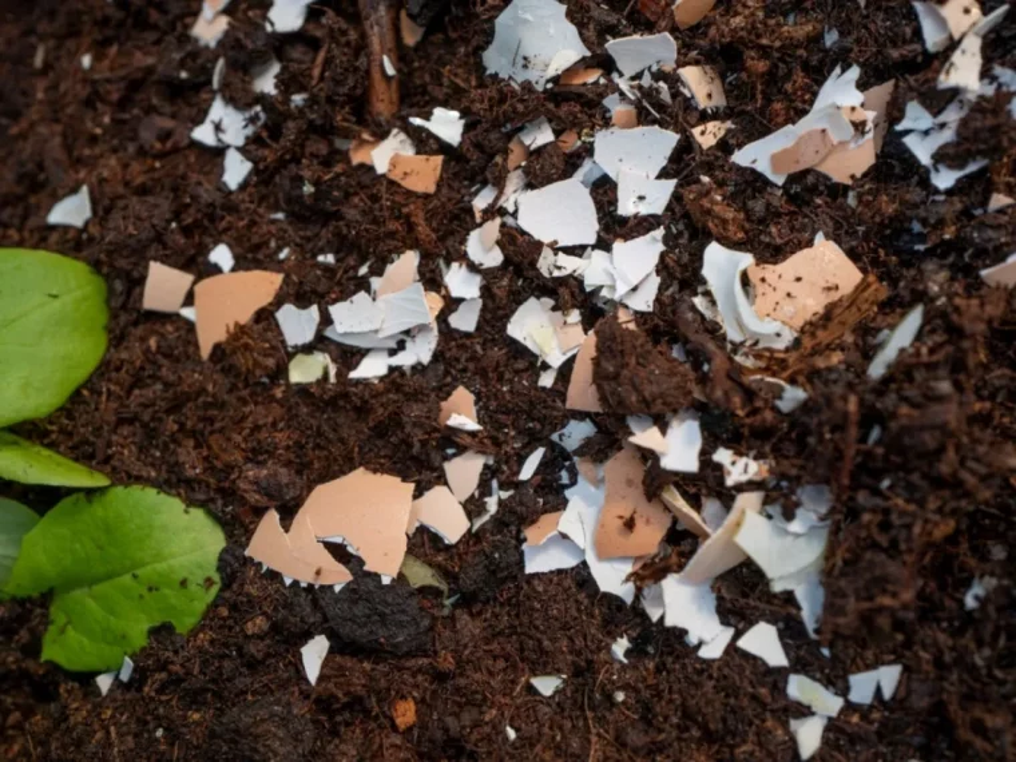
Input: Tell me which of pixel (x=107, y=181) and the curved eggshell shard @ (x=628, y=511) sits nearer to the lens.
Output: the curved eggshell shard @ (x=628, y=511)
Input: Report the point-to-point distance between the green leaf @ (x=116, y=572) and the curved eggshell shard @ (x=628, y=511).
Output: 105 millimeters
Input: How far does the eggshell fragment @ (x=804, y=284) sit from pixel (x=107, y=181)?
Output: 154 millimeters
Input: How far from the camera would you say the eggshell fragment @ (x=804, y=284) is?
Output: 236 millimeters
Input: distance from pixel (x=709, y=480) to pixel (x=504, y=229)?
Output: 64 millimeters
